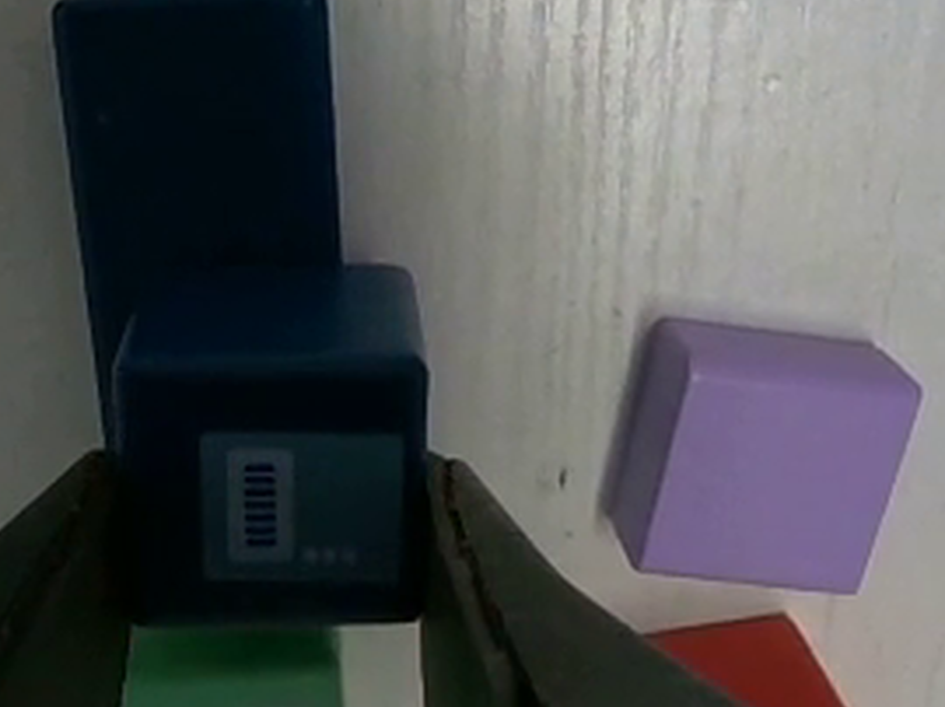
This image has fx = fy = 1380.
Operator: i need the depth for the long dark blue block
Robot: 15cm
Operator: Determine the physical width of the purple cube at 768,449.
Robot: 3cm
Operator: How much distance separates the camera from the small dark blue cube at 271,474?
Robot: 13cm
